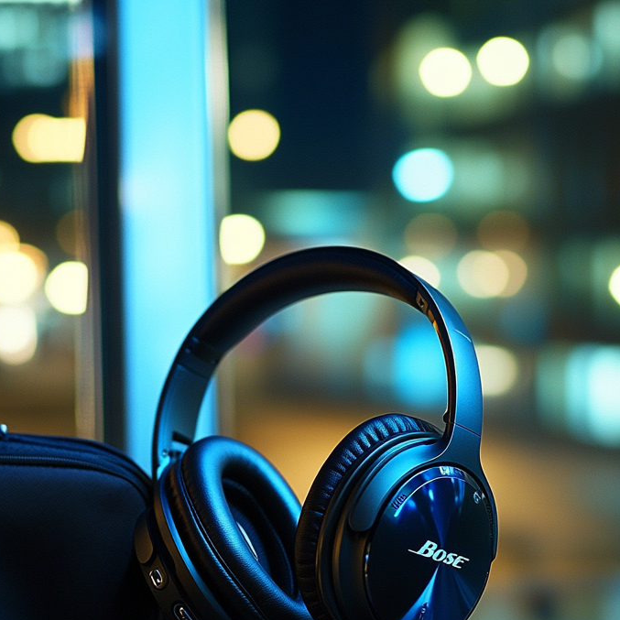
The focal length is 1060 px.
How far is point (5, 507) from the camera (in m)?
0.534
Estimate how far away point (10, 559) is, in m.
0.535
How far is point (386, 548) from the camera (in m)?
0.439
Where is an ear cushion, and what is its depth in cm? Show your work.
Pixel: (326, 493)
Edge pixels: (299, 592), (379, 415)
Size in the image = √((379 - 299)² + (592 - 415)²) = 194 px
Real size ≈ 8.3 cm
Distance from the camera = focal length · real size / size in the image = 1060 · 8.3 / 194 = 45.4 cm
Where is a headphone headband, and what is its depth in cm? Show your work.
Pixel: (294, 289)
Edge pixels: (174, 359), (454, 311)
Size in the image = √((454 - 174)² + (359 - 311)²) = 284 px
Real size ≈ 14.8 cm
Distance from the camera = focal length · real size / size in the image = 1060 · 14.8 / 284 = 55.2 cm
